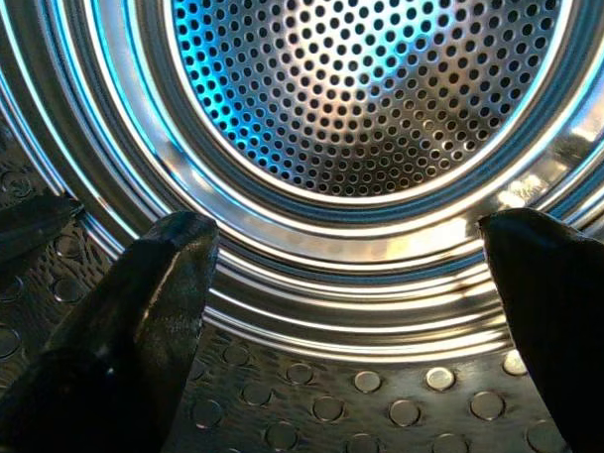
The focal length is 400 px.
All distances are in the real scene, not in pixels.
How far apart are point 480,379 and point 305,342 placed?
0.135m

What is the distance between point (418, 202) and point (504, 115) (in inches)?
4.11

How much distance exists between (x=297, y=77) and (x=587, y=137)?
0.806 feet

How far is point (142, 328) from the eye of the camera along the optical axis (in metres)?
0.061

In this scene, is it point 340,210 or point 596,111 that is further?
point 340,210

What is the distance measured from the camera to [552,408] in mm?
73

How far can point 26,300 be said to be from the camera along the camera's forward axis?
31.5cm

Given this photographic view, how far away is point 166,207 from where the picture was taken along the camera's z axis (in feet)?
1.267

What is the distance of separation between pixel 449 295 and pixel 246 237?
194 mm

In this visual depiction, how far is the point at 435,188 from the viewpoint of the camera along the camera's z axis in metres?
0.374

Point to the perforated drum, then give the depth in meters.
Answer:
(366, 89), 0.367 meters

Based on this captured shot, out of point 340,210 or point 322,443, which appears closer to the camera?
point 322,443

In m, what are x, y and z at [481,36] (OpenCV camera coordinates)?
(0.147, -0.156, 0.324)

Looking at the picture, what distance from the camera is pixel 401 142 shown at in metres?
0.382

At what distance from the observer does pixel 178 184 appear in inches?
15.68

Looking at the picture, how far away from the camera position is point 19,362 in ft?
0.997

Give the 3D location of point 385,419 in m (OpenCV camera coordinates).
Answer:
(0.060, 0.140, 0.290)
